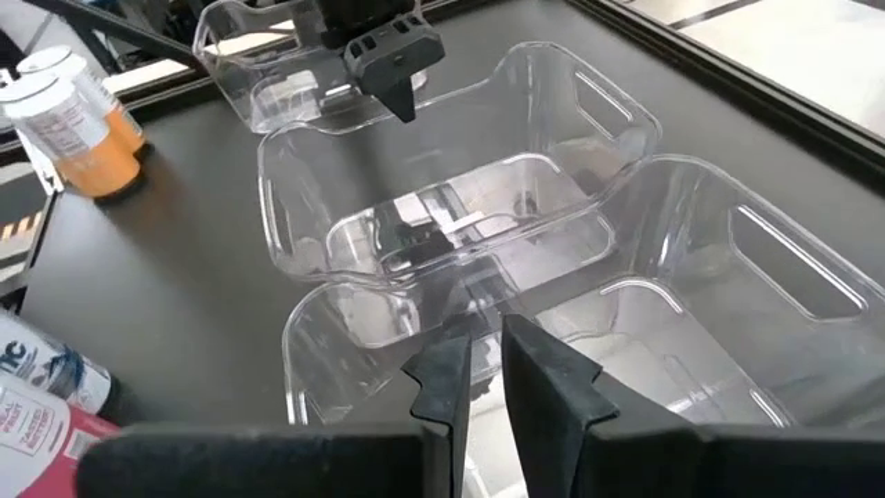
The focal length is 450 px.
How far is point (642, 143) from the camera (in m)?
0.303
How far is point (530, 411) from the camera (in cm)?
8.1
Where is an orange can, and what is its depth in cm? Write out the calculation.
Pixel: (47, 109)
Endpoints: (47, 155), (92, 112)
Apparent size = √((92 - 47)² + (155 - 112)²) = 62 px
Physical size ≈ 6.2 cm
Depth = focal length × physical size / apparent size = 450 × 6.2 / 62 = 45.0 cm
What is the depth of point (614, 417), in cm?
6.0
